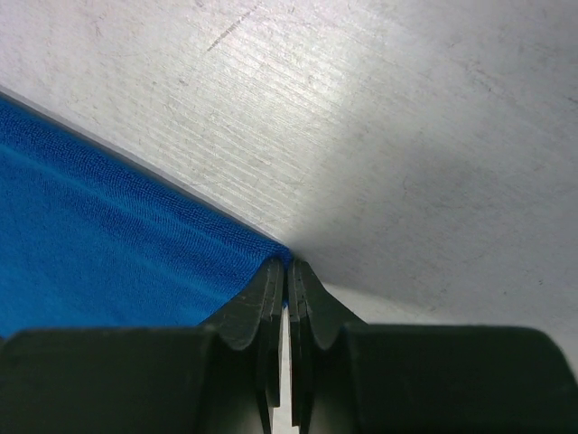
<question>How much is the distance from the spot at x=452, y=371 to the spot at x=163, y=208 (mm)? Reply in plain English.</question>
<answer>A straight line from the spot at x=452, y=371 to the spot at x=163, y=208 would be 140 mm long.</answer>
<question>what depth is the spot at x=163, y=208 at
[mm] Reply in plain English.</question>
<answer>The camera's distance to the spot at x=163, y=208 comes out to 151 mm.</answer>
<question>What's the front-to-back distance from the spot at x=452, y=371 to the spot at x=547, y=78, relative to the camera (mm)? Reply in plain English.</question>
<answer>From the viewpoint, the spot at x=547, y=78 is farther than the spot at x=452, y=371 by approximately 54 mm.</answer>
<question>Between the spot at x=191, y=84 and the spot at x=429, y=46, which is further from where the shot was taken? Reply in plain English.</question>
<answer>Comparing how far the spot at x=429, y=46 and the spot at x=191, y=84 are from the camera, the farther is the spot at x=191, y=84.</answer>
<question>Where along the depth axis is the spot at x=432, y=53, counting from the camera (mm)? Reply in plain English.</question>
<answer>The distance between the lens and the spot at x=432, y=53 is 89 mm.</answer>
